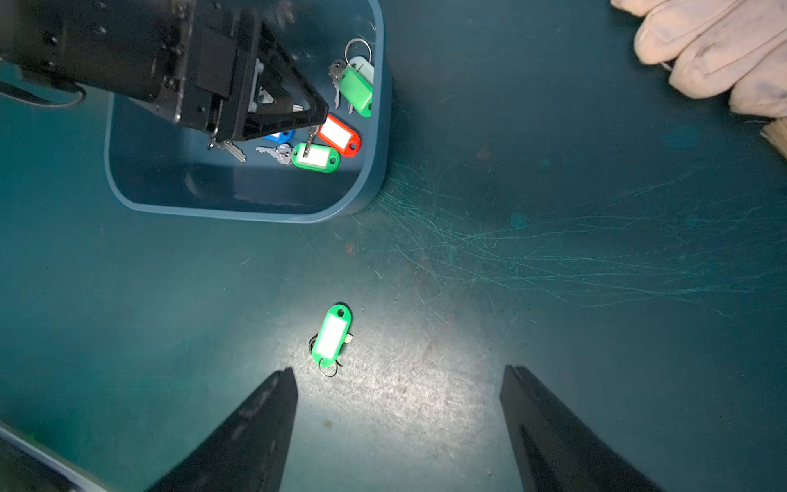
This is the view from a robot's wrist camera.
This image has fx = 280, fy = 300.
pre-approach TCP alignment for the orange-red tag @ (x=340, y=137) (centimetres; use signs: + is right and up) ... (-5.3, 5.1)
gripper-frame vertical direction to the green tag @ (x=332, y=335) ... down
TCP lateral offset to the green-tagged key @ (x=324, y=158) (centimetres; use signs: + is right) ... -6.9
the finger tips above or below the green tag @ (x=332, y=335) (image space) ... below
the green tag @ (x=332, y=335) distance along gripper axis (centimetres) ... 11.7
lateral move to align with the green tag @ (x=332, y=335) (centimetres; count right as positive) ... -5.8
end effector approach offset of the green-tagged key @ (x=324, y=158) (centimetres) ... 19.4
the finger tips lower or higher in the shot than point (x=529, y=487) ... higher
